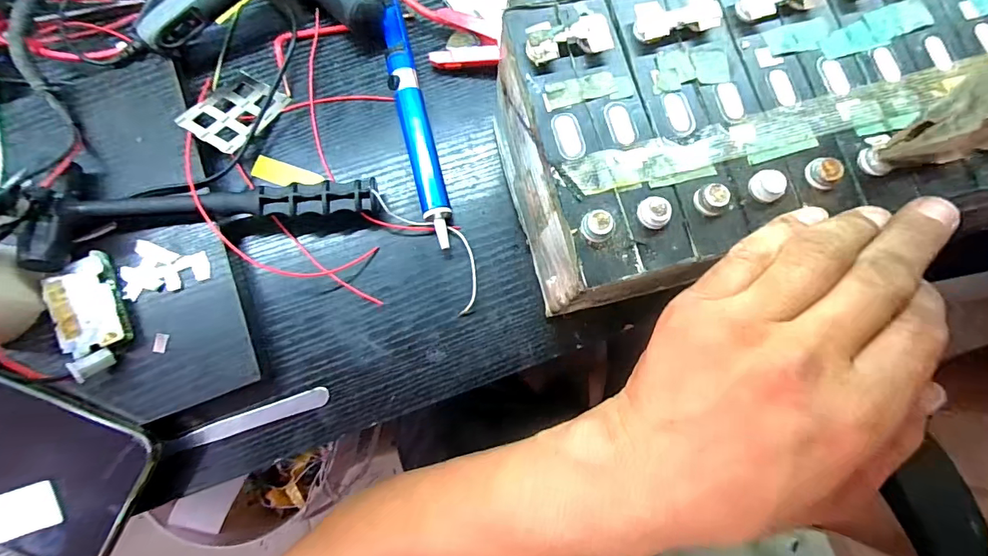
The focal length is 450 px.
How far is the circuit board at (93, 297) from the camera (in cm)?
27.4
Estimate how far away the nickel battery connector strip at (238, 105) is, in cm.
31.7
